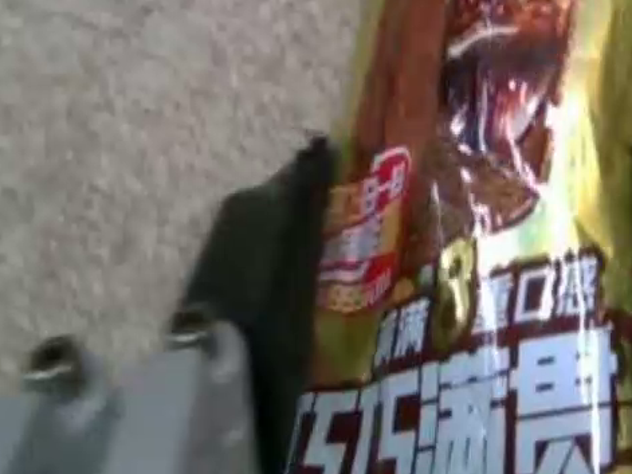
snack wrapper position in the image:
493,153
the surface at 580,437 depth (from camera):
9.2 centimetres.
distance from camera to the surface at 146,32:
15.5 centimetres.
